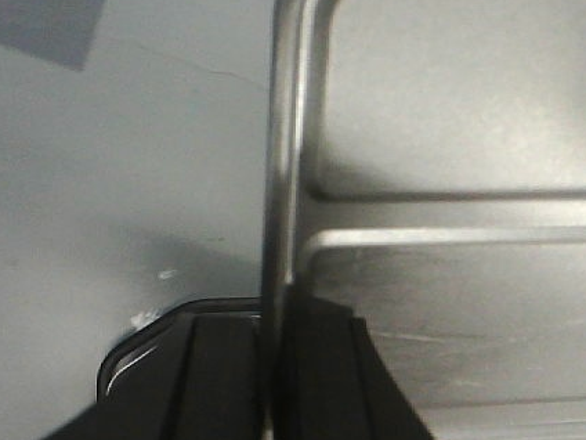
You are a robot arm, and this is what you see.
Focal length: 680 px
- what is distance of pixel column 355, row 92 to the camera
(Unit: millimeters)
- Roughly 135 millimeters from the viewpoint.
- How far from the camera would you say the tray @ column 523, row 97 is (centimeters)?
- Somewhere near 14.1 centimeters.
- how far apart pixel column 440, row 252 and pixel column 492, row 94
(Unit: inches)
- Approximately 1.3 inches.
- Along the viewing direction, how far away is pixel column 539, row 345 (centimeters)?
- I'd say 15.9 centimeters.
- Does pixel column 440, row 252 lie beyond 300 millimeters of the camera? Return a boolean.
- false
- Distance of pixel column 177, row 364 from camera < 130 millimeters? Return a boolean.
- true
